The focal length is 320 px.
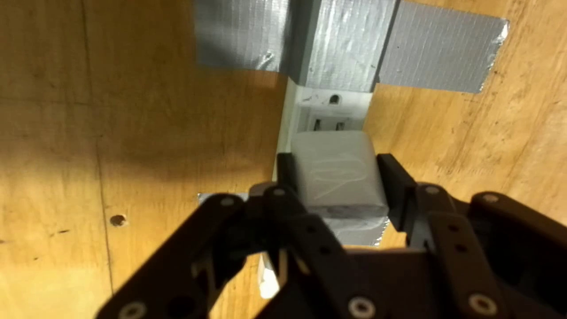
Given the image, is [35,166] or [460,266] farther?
[35,166]

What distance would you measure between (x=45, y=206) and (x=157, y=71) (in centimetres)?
11.2

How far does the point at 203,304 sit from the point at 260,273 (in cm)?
18.3

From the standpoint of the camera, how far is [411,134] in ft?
0.752

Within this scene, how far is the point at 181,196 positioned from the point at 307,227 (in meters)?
0.144

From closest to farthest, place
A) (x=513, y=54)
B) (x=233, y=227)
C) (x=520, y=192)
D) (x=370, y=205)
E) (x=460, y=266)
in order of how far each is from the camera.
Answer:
(x=460, y=266), (x=233, y=227), (x=370, y=205), (x=513, y=54), (x=520, y=192)

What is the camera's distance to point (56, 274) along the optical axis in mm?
226

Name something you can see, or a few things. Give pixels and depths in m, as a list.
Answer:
- white block (339,177): 0.154 m
- outlet (330,122): 0.181 m

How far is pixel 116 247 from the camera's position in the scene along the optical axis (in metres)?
0.226

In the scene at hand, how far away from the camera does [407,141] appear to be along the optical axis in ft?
0.759

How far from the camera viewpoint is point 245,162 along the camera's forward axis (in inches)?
8.42

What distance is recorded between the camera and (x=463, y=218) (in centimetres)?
9.8

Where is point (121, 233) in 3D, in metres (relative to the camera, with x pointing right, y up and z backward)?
(-0.111, -0.049, -0.221)

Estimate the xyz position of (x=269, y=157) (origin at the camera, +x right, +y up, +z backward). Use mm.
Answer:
(-10, 3, -215)

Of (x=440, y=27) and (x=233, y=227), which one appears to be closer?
(x=233, y=227)

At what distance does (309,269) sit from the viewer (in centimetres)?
7.8

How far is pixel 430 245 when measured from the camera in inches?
3.60
